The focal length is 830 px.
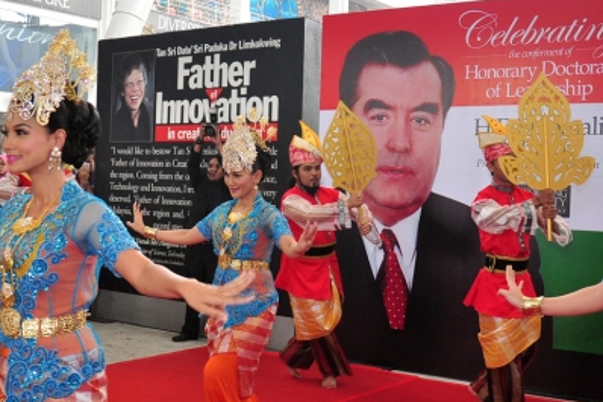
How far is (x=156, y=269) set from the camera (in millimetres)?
2115

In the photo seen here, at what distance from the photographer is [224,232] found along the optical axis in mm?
4106

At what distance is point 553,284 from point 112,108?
466 cm

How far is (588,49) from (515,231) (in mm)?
1606

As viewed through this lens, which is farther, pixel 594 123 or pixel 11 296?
pixel 594 123

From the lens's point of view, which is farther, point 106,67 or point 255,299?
point 106,67

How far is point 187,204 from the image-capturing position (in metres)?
7.72

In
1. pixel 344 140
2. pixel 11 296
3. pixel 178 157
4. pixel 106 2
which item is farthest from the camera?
pixel 106 2

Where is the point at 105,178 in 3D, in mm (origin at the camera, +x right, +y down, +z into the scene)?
(-1999, -232, 8361)

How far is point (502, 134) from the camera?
5129 millimetres

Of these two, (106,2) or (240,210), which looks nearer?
(240,210)

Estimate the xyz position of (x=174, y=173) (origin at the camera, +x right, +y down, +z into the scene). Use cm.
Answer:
(-120, -26, 779)

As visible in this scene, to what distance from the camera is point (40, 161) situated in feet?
7.77

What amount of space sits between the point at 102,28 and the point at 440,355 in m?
12.0

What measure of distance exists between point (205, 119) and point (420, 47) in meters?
2.17

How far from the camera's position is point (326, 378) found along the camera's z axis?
5.93 metres

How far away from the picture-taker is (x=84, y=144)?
2488mm

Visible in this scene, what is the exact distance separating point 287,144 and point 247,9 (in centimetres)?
1386

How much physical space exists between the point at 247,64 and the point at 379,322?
2.52m

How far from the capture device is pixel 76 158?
97.1 inches

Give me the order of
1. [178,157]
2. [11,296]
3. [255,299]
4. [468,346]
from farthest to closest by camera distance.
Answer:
1. [178,157]
2. [468,346]
3. [255,299]
4. [11,296]

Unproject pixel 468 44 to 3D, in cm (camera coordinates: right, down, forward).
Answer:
(122, -114, 620)

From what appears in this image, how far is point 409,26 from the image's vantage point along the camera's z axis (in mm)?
6472
